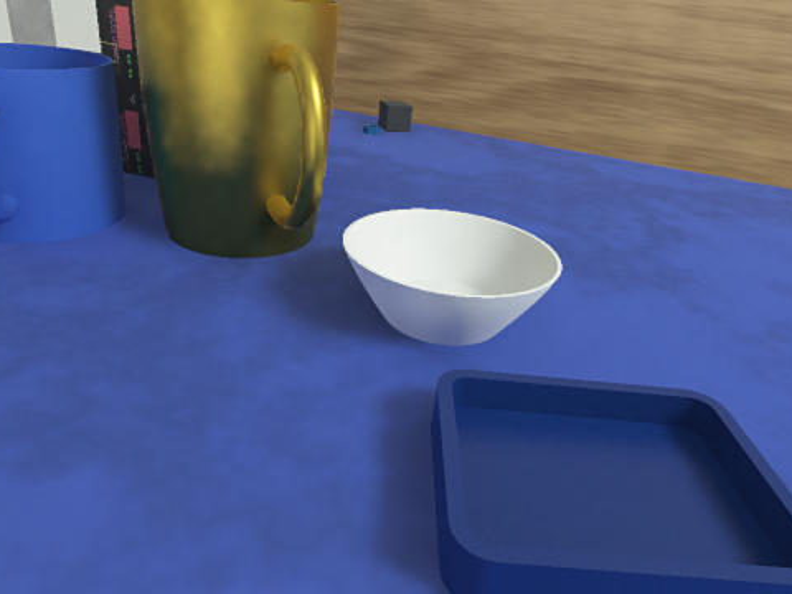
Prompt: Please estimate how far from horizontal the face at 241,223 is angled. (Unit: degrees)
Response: 84

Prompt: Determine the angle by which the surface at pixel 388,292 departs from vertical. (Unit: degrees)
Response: 29

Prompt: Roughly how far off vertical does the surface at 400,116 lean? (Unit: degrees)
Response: 0

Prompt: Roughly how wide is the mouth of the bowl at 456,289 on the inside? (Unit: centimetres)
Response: 9

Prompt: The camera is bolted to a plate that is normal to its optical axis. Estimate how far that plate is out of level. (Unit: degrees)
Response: 63

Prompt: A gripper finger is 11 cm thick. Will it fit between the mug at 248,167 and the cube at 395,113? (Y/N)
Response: Y

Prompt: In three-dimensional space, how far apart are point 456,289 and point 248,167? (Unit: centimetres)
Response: 11

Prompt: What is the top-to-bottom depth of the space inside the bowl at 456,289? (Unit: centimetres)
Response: 3

